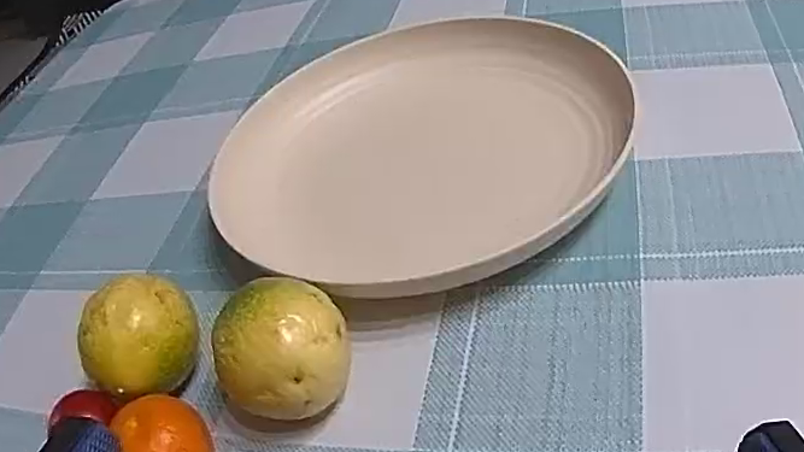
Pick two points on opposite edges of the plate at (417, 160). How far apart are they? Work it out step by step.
Actual span: about 19.2 cm
Opposite edges: (210, 208), (635, 108)
Span in the image = sqrt((635 - 210)^2 + (208 - 108)^2) = 437 px
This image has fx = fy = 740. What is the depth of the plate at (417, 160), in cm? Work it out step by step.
Distance from the camera = focal length * actual span / span in the image = 740 * 19.2 / 437 = 32.5 cm
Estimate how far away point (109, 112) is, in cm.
48.4
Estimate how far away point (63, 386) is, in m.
0.292
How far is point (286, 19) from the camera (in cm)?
52.5
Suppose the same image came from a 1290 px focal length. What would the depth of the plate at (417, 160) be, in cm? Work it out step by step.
Distance from the camera = focal length * actual span / span in the image = 1290 * 19.2 / 437 = 56.7 cm
